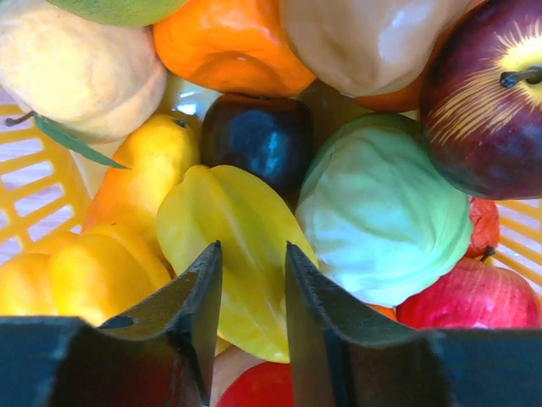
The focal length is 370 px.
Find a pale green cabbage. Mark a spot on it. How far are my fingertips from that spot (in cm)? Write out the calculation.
Where the fingertips would meet: pixel (253, 249), depth ≈ 14.9 cm
Pale green cabbage: pixel (384, 214), depth ≈ 15.6 cm
Forward = object depth - fingertip depth = 15.6 - 14.9 = 0.7 cm
Right of the fingertips ≈ 5.6 cm
Down from the fingertips ≈ -1.4 cm
Straight-line distance = sqrt(forward^2 + right^2 + down^2) = sqrt(0.7^2 + 5.6^2 + (-1.4)^2) = 5.8 cm
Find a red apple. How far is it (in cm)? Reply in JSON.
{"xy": [481, 297], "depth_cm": 19.1}
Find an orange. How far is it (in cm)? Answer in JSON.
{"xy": [222, 41], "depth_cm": 15.2}
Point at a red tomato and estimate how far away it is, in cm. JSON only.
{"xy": [262, 387], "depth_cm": 18.2}
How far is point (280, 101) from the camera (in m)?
0.179
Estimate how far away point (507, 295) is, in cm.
19.1
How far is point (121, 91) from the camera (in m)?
0.169
